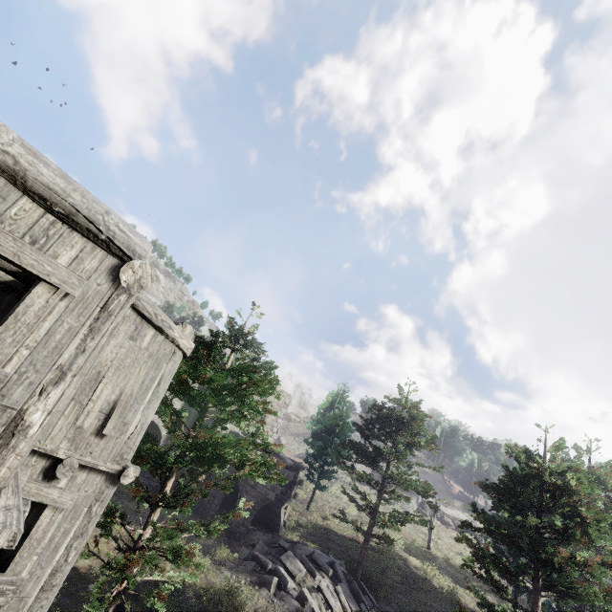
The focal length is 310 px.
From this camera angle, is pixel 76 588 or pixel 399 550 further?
pixel 399 550

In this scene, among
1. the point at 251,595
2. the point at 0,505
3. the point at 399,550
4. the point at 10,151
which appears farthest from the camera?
the point at 399,550

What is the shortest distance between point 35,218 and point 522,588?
3115 cm

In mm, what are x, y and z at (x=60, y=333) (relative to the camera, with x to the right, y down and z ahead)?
(-2680, 298, 3344)

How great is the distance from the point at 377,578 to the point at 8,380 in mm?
21422

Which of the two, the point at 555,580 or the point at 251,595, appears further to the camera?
the point at 251,595

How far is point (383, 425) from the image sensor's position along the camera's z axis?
1886cm

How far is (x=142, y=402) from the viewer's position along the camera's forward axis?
6.13m

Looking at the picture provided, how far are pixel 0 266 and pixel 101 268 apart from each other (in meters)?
4.68

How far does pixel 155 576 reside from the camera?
8719 millimetres

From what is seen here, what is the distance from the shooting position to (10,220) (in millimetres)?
3104

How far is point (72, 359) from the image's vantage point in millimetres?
3387

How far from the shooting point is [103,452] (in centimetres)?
562

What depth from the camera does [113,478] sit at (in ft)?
18.7

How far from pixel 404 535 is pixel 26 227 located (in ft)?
123

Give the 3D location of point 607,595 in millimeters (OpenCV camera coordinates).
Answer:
(9251, 8870, 9383)

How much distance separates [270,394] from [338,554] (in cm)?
1603

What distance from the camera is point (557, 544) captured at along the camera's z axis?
11.6 metres

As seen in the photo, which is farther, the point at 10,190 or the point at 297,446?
the point at 297,446

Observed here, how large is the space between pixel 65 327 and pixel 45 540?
13.9 feet

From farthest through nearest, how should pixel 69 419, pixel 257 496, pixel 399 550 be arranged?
pixel 399 550, pixel 257 496, pixel 69 419

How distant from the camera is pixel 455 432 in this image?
76375 mm

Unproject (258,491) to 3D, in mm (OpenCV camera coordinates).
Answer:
(-2792, 10913, 18047)
